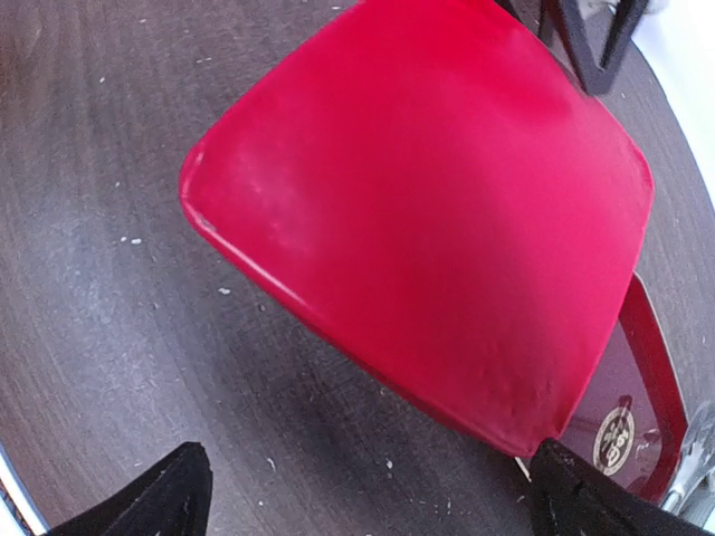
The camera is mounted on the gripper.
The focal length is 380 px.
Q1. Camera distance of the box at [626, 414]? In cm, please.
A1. 23.5 centimeters

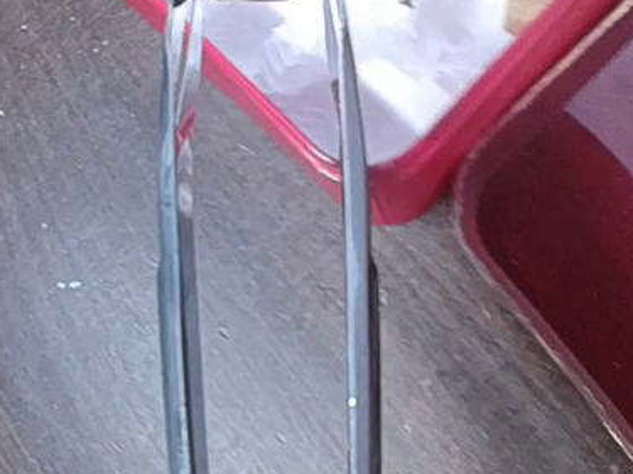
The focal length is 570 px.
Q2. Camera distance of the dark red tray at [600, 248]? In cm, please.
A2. 17.9 centimeters

